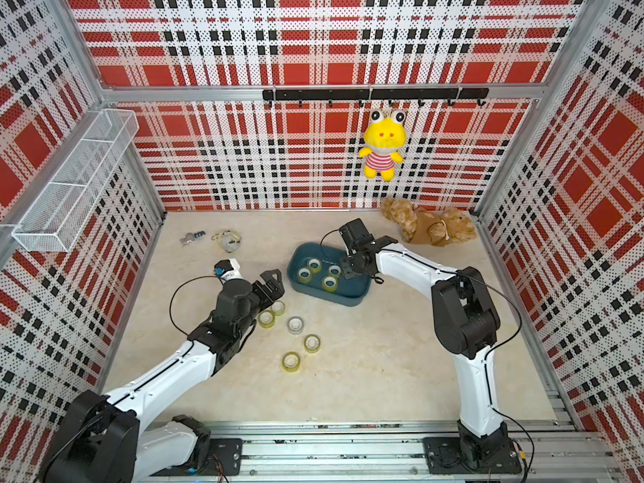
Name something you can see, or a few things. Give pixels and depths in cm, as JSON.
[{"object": "yellow tape roll", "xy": [290, 362], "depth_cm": 89.0}, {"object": "clear tape roll", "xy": [295, 324], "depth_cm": 95.3}, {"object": "brown plush bear toy", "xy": [416, 226], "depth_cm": 107.9}, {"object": "small metal blue keychain", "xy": [190, 238], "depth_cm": 114.5}]
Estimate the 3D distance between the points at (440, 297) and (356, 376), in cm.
42.4
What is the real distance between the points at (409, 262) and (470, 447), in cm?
37.4
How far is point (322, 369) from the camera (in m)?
0.88
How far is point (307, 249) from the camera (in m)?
1.06
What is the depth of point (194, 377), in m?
0.56
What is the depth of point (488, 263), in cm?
111.0
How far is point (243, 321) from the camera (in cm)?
69.2
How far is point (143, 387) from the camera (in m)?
0.48
